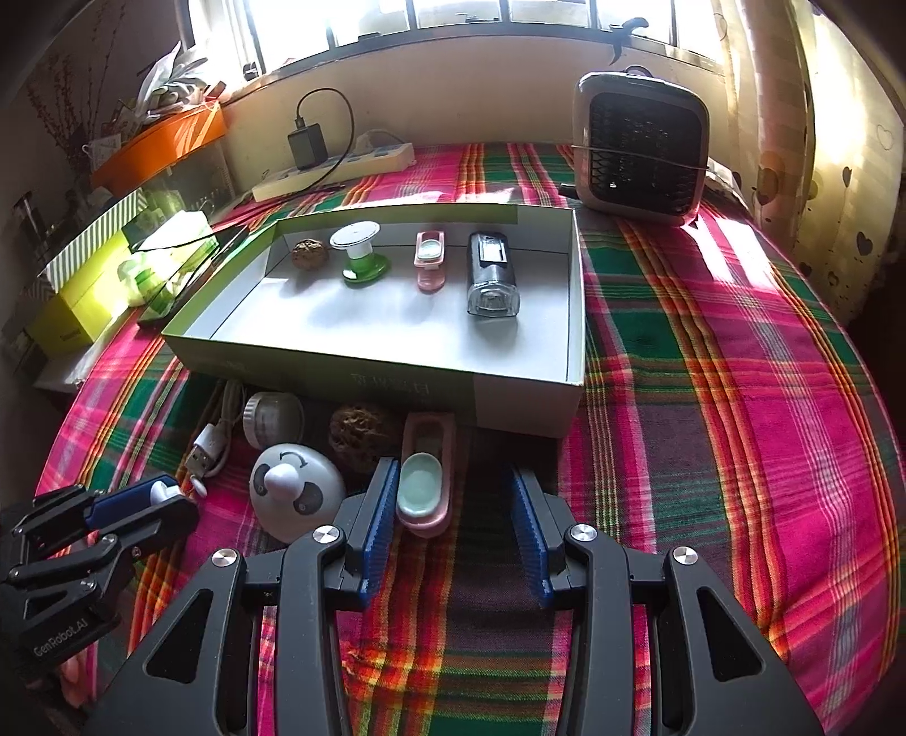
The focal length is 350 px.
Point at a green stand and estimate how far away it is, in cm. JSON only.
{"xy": [363, 269], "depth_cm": 22.2}
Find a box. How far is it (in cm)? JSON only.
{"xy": [265, 323], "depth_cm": 21.2}
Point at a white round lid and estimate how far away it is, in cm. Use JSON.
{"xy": [363, 231], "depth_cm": 20.9}
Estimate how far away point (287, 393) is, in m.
0.143
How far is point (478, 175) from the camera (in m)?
0.356
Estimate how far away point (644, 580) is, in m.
0.061
